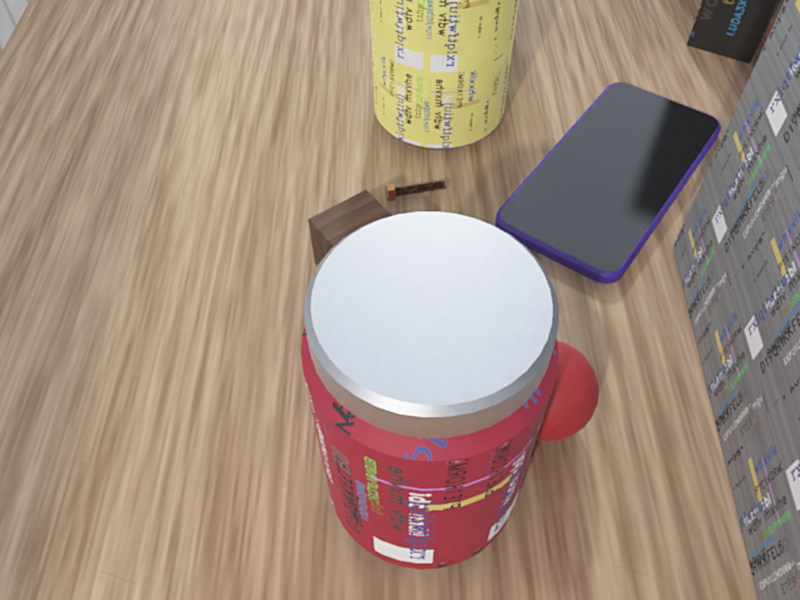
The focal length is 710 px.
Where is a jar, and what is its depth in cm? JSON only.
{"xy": [428, 381], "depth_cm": 17.0}
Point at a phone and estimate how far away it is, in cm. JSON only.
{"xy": [609, 181], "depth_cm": 36.6}
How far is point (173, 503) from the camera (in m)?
0.27
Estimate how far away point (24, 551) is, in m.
0.26
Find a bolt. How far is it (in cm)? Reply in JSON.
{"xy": [412, 189], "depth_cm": 36.8}
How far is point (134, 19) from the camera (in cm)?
47.3
